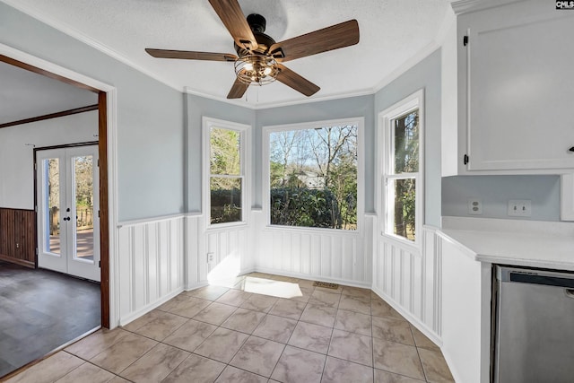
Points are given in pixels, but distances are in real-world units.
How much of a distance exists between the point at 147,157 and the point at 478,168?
9.69 ft

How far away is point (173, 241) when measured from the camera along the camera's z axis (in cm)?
280

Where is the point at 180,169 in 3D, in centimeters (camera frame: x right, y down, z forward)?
(-135, -27, 295)

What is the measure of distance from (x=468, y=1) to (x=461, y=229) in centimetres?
159

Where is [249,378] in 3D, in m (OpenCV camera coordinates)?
(-0.26, 1.31, 1.61)

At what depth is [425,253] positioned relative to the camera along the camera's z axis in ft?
6.95

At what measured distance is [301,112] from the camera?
10.8ft

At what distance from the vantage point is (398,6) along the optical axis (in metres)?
1.58

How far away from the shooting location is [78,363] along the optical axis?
1.74 m

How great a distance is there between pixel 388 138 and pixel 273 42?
5.77 feet

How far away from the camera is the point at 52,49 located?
1.75 meters

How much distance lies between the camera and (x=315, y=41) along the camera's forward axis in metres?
1.42

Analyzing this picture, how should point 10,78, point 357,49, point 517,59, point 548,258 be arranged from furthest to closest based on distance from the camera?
point 10,78 > point 357,49 > point 517,59 > point 548,258

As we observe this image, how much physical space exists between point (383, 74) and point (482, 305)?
7.62ft

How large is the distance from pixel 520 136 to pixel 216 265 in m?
3.30

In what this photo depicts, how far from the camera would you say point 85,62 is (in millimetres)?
1955

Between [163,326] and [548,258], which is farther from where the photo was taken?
[163,326]

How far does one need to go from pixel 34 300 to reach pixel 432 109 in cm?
471

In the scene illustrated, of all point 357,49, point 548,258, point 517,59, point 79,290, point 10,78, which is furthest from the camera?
point 79,290

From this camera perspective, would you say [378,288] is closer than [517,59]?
No

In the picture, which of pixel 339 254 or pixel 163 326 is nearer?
pixel 163 326

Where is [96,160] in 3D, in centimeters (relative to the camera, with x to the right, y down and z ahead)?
(-261, -43, 317)

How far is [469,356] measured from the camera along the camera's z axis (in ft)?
4.44
